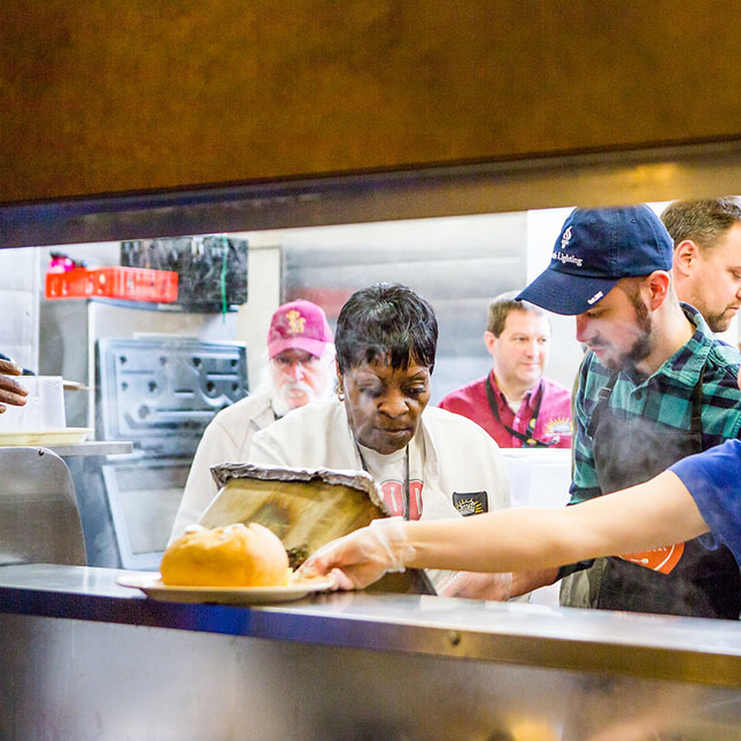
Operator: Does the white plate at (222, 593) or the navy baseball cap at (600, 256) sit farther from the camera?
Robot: The navy baseball cap is deeper.
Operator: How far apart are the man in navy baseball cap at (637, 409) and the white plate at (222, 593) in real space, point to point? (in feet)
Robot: They're about 3 feet apart.
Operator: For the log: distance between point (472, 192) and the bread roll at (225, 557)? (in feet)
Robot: Roughly 2 feet.
